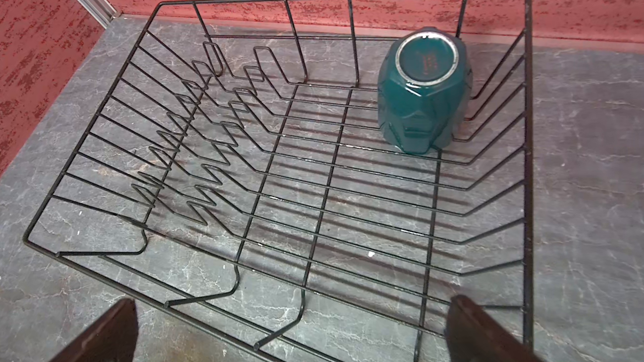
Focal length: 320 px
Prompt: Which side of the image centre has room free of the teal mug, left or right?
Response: Left.

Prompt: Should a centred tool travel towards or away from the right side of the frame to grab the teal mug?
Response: Towards.

